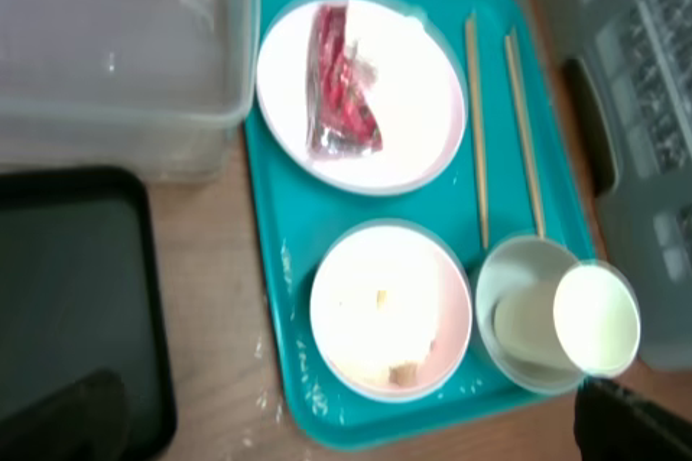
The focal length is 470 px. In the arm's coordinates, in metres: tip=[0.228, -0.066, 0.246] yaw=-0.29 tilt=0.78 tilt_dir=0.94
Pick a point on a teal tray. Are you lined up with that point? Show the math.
Teal tray: pixel (305, 211)
Going straight down, the gripper lands at: (236, 367)
Gap right in the image ≈ 0.045 m
Gap up in the image ≈ 0.119 m
Image right, in the arm's axes = (cos(yaw), sin(yaw)) = (cos(-0.29), sin(-0.29)) = (0.958, -0.286)
Image up, in the arm's axes = (-sin(yaw), cos(yaw)) = (0.286, 0.958)
Move = gap right × image right + gap up × image up = 0.045 × (0.958, -0.286) + 0.119 × (0.286, 0.958) = (0.077, 0.101) m
Goal = tip + move = (0.228, -0.066) + (0.077, 0.101) = (0.305, 0.035) m
Distance to move = √(0.077² + 0.101²) = 0.127 m
Lined up (within 0.02 m)? 0.127 ≥ 0.02, so no
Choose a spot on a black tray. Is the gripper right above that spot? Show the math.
Black tray: pixel (26, 308)
Going straight down, the gripper lands at: (236, 367)
Gap right in the image ≈ -0.133 m
Gap up in the image ≈ 0.034 m
Image right, in the arm's axes = (cos(yaw), sin(yaw)) = (cos(-0.29), sin(-0.29)) = (0.958, -0.286)
Image up, in the arm's axes = (-sin(yaw), cos(yaw)) = (0.286, 0.958)
Move = gap right × image right + gap up × image up = -0.133 × (0.958, -0.286) + 0.034 × (0.286, 0.958) = (-0.118, 0.071) m
Goal = tip + move = (0.228, -0.066) + (-0.118, 0.071) = (0.110, 0.005) m
Distance to move = √((-0.118)² + 0.071²) = 0.138 m
Lined up (within 0.02 m)? 0.138 ≥ 0.02, so no
